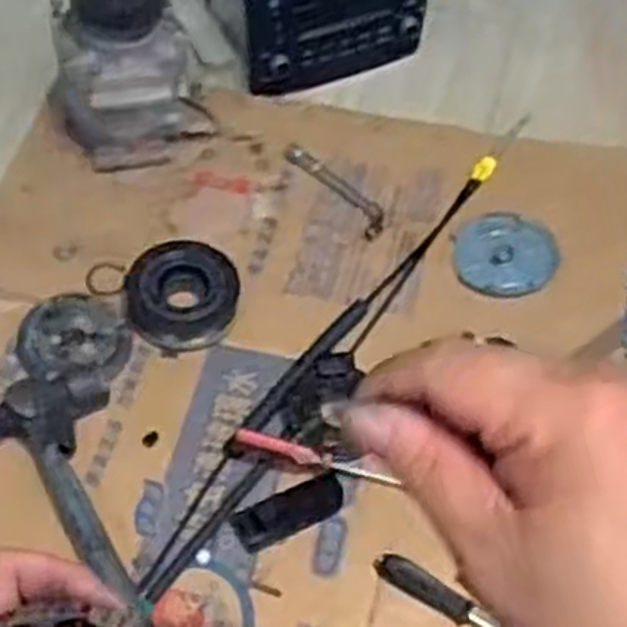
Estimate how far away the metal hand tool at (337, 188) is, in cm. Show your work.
Edge pixels: (290, 144), (382, 232)
Physical span across the view ≈ 12.9 cm
Apparent span = √((382 - 290)² + (232 - 144)²) = 127 px
Focal length ≈ 1030 px
Distance = focal length · physical span / apparent span = 1030 · 12.9 / 127 = 104.6 cm
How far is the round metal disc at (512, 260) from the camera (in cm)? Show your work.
Edge pixels: (451, 255), (561, 255)
Physical span across the view ≈ 10.6 cm
Apparent span = 561 - 451 = 110 px
Distance = focal length · physical span / apparent span = 1030 · 10.6 / 110 = 99.3 cm
